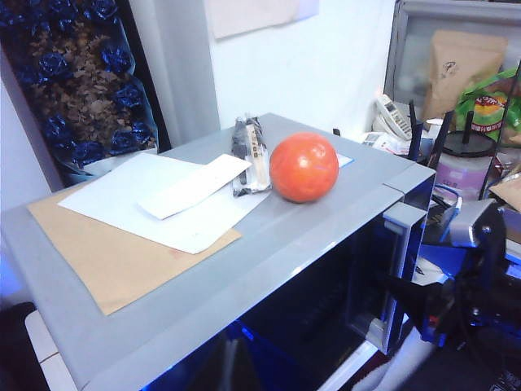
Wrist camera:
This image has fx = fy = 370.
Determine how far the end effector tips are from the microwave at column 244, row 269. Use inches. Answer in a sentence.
Distance is 9.7 in.

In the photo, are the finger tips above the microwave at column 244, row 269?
No.

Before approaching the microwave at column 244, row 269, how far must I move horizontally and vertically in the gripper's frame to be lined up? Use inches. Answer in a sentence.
The gripper should go 0.5 in left and 5.7 in down.

